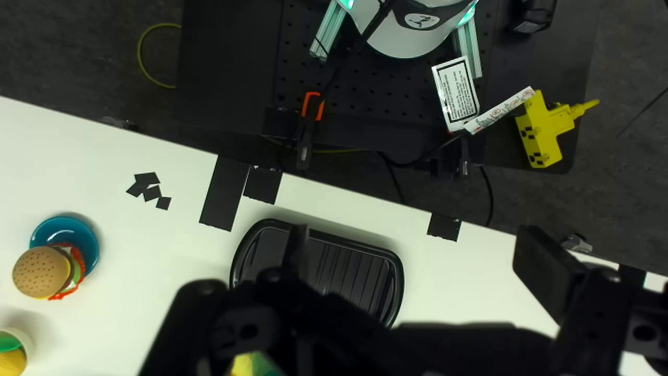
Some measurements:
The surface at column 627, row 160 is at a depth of 1493 mm.
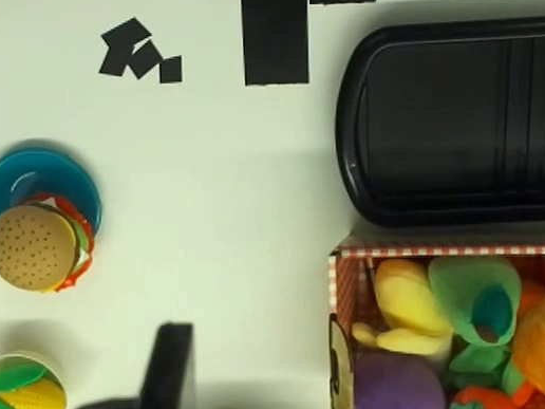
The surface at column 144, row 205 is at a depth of 646 mm.
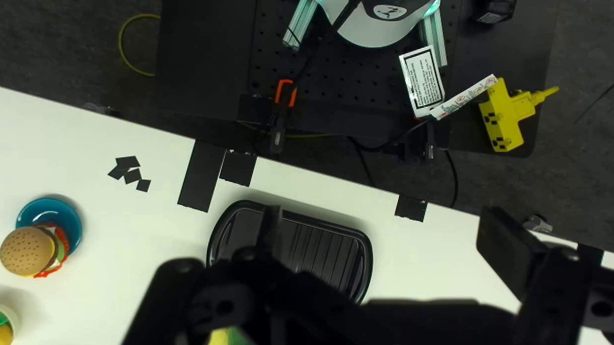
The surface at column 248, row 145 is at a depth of 1399 mm.
